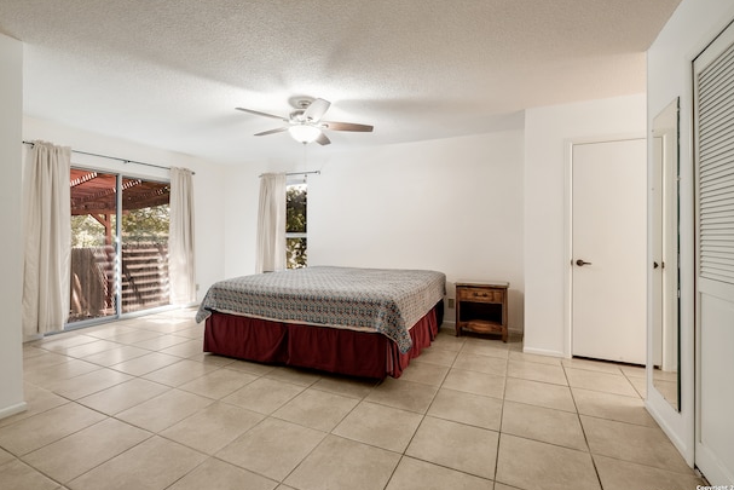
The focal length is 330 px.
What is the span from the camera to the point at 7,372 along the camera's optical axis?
208 cm

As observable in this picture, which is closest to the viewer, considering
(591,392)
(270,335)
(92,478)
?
(92,478)

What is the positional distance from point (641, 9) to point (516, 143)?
2158 millimetres

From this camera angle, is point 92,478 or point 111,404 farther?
point 111,404

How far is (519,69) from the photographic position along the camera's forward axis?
253 centimetres

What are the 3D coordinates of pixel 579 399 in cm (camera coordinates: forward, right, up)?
(238, 151, -109)

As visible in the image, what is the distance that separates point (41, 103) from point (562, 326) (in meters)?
5.45

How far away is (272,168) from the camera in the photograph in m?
5.58

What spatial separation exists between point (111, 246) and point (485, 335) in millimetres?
5063

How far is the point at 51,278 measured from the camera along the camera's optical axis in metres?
3.68

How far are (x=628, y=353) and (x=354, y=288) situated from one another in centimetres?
251

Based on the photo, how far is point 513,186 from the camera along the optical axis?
4.04m

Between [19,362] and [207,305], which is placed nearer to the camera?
[19,362]

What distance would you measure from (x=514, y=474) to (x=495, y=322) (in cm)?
243

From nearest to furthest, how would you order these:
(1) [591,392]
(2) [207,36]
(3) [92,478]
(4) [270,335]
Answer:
(3) [92,478] → (2) [207,36] → (1) [591,392] → (4) [270,335]

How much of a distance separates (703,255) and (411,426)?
175 cm

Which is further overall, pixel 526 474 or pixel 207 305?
pixel 207 305

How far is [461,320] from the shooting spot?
4.06 m

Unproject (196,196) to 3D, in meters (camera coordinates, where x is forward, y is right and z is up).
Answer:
(5.46, -2.86, 0.82)

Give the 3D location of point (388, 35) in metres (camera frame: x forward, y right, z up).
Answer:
(2.07, 0.14, 1.32)

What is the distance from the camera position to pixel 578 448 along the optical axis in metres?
1.83

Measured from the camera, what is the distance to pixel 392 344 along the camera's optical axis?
2586mm

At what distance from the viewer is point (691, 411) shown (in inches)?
66.1
